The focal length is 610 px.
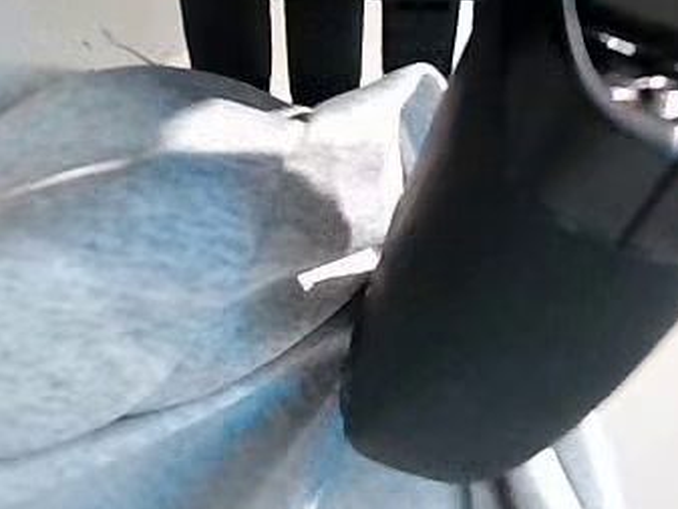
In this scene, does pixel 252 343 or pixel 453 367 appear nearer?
pixel 453 367

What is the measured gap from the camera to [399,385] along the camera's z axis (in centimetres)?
6.5

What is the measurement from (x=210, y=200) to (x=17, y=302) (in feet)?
0.087

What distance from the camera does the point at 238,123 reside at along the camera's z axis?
0.080m

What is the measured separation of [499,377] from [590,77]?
2.7cm

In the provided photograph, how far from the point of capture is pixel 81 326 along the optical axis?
0.080 meters

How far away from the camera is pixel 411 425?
0.222 ft

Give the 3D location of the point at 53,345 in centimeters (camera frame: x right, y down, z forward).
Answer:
(-3.5, 1.1, 8.0)

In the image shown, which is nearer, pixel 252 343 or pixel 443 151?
pixel 443 151

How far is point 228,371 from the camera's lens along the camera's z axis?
0.286 feet

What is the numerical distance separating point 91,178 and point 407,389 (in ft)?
0.151

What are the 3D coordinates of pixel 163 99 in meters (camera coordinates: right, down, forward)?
(-0.022, -0.020, 0.078)

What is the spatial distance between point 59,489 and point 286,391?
3.0 cm

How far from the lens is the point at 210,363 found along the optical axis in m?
0.086

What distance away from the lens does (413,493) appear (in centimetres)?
8.4

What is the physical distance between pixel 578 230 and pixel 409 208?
20 mm

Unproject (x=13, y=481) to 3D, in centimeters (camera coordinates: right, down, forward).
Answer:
(-3.9, 2.7, 8.1)

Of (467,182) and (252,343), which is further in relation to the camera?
(252,343)

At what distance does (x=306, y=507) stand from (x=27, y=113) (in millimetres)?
62

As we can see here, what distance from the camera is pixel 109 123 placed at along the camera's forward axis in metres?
0.077

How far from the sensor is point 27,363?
3.14 inches
